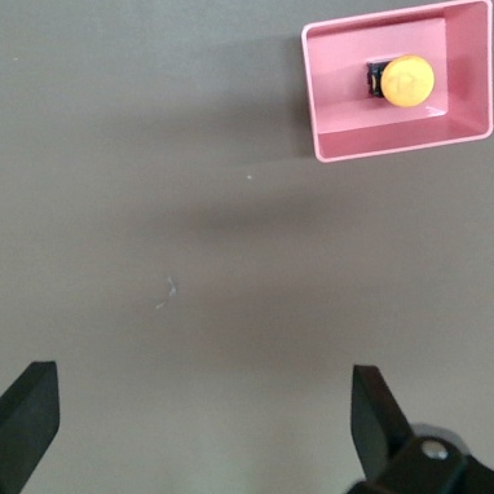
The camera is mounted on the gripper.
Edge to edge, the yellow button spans 0.041 m.
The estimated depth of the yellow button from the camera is 0.376 m.
